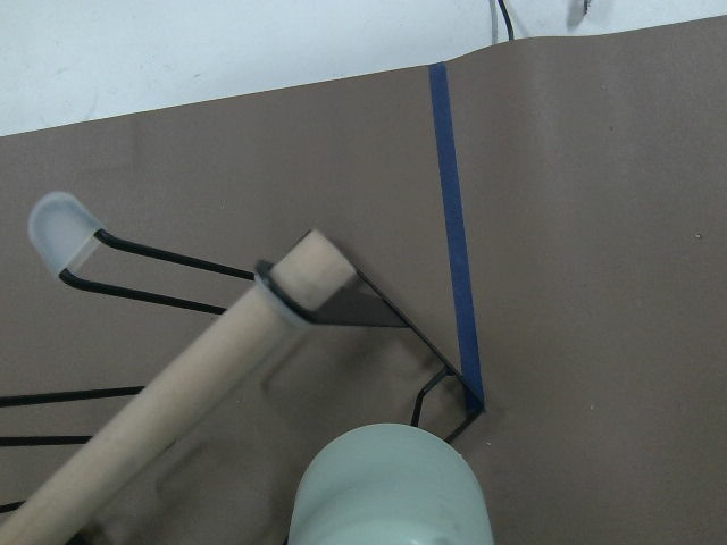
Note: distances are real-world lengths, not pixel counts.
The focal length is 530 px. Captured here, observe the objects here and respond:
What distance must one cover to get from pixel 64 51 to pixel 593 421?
52.3 cm

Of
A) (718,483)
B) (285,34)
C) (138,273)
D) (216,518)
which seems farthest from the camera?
(285,34)

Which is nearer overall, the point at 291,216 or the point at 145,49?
the point at 291,216

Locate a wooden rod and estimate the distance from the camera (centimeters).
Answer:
[172,397], 11.7 centimeters

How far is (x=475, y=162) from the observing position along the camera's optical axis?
296 mm

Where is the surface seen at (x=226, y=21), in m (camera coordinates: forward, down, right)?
(0.451, -0.218, -0.118)

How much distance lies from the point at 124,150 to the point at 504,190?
238 mm

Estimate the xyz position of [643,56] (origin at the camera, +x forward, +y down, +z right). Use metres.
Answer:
(0.286, -0.119, 0.152)

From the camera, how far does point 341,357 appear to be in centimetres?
29.7

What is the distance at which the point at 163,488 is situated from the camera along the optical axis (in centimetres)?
30.7

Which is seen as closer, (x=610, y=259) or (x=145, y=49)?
(x=610, y=259)

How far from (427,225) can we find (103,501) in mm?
215

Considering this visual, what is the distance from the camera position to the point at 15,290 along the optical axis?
13.40 inches

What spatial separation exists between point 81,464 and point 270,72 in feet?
1.25

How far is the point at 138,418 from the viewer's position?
4.67 inches

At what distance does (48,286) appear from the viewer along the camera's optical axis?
1.103 ft

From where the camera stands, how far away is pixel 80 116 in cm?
46.7

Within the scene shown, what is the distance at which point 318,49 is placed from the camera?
433 millimetres
